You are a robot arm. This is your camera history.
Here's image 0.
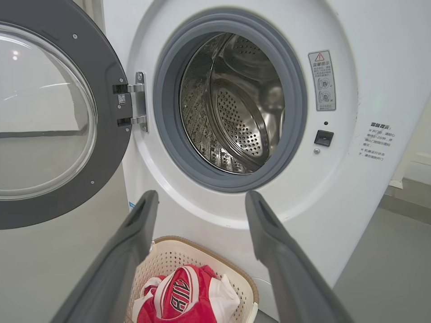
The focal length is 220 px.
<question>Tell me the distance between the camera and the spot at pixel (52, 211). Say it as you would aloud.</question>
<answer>forty-four centimetres</answer>
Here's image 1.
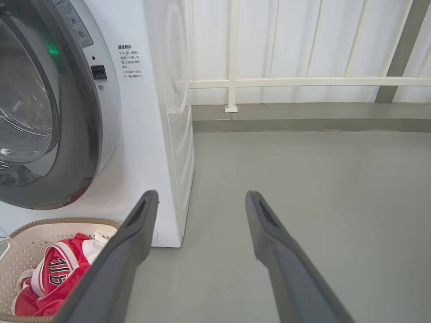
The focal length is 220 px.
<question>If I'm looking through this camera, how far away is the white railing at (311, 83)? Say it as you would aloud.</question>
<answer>one hundred twenty-six centimetres</answer>
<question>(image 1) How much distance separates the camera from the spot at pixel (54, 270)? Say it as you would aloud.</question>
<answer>forty-six centimetres</answer>
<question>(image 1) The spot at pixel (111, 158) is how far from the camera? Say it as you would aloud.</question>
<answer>forty-two centimetres</answer>
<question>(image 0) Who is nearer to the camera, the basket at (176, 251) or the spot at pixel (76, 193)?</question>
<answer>the spot at pixel (76, 193)</answer>
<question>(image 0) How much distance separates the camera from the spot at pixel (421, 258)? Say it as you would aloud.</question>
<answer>seventy-eight centimetres</answer>
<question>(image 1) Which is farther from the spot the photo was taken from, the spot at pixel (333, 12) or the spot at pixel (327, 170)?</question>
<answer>the spot at pixel (333, 12)</answer>
